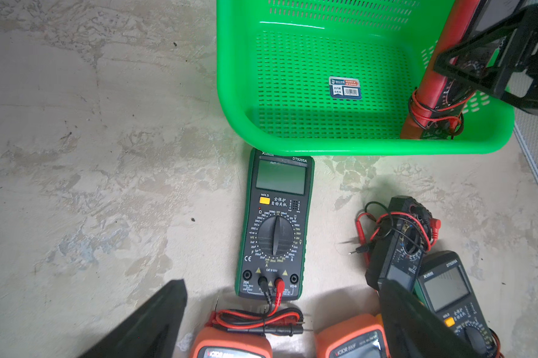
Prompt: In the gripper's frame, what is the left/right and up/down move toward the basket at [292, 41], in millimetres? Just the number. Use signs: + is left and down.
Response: -11, -118

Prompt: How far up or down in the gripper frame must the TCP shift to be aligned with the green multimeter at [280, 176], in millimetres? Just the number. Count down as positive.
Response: 31

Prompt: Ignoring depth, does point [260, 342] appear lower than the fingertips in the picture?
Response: yes

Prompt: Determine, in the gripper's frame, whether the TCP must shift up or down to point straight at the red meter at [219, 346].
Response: down

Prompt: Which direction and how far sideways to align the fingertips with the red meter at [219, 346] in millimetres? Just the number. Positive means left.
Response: 64

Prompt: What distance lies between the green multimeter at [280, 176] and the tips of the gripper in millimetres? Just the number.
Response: 172

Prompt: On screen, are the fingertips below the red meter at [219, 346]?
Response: no

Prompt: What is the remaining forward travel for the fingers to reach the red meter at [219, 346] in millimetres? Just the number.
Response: 43

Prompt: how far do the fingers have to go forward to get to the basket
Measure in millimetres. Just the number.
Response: 320

